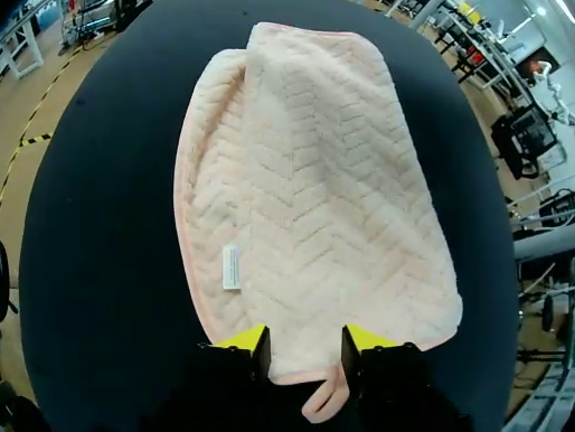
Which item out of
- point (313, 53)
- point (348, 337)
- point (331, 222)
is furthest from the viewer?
point (313, 53)

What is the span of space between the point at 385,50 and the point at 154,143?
0.390m

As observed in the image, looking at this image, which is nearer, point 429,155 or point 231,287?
point 231,287

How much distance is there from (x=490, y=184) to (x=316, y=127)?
338 mm

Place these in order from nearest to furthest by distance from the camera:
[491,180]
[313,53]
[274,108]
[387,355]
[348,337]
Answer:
1. [387,355]
2. [348,337]
3. [274,108]
4. [313,53]
5. [491,180]

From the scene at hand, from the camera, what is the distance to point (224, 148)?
17.6 cm

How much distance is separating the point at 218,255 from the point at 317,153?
10.8cm

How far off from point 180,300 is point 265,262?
0.216ft

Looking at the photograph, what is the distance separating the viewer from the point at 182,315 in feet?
0.460

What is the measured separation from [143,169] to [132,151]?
2.3cm

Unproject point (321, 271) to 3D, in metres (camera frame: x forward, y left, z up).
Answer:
(0.152, -0.022, -0.036)

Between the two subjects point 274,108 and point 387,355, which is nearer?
point 387,355

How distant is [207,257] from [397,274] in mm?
138

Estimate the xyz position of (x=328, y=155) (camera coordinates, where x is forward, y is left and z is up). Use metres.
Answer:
(0.186, -0.032, 0.050)

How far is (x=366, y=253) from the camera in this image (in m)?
0.163

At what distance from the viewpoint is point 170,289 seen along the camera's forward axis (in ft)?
0.470

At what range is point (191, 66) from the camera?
0.203 m

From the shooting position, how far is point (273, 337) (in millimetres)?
131

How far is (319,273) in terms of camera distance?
0.151 metres

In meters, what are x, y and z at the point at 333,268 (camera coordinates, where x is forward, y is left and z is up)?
(0.154, -0.031, -0.035)

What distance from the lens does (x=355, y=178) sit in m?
0.183

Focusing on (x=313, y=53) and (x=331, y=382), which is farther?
(x=313, y=53)

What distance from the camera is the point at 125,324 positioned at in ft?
0.413
